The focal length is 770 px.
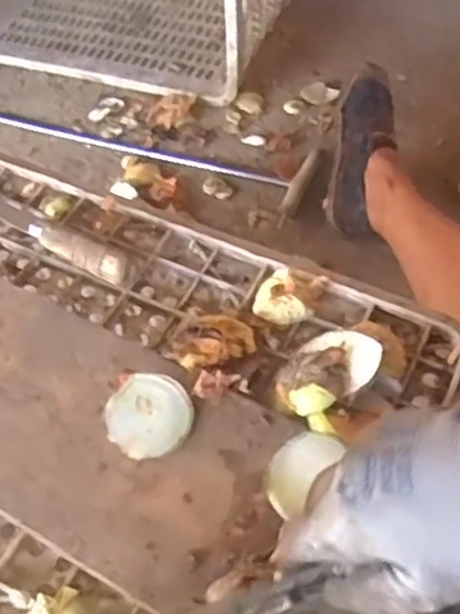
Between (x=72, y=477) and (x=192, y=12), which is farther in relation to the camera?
(x=192, y=12)

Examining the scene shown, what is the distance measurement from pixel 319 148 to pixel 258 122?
96mm

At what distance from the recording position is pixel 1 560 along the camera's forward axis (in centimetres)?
46.0

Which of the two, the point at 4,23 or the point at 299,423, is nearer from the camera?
the point at 299,423

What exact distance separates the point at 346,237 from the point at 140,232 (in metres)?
0.483

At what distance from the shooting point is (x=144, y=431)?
470mm

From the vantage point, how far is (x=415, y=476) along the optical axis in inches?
12.72

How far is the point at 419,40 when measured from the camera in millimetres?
1207

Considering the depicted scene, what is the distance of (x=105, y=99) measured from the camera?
44.20 inches

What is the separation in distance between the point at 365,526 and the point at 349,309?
23.4 cm

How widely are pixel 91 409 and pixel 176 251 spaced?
156mm

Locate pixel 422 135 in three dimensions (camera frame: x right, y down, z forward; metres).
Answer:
(0.282, -0.253, 1.129)

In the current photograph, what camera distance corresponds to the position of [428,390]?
1.695 feet

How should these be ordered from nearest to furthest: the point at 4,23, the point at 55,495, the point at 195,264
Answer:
1. the point at 55,495
2. the point at 195,264
3. the point at 4,23

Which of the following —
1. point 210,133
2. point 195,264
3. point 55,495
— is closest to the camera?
point 55,495

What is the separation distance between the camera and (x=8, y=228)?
23.96 inches

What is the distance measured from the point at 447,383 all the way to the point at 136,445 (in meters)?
0.208

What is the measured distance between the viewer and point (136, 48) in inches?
47.21

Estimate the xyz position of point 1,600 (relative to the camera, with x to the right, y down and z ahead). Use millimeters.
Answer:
(-129, 165, 446)

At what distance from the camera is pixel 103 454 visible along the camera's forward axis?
46.5cm

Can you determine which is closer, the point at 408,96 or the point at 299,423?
the point at 299,423

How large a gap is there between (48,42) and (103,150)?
11.14 inches

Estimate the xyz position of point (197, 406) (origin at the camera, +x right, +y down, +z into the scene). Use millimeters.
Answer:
(-20, 62, 486)
